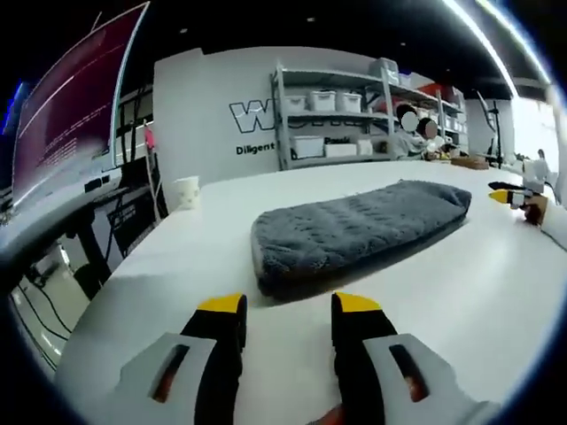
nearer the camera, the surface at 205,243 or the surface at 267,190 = the surface at 205,243
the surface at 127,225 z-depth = 139 cm
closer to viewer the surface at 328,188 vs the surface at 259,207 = the surface at 259,207
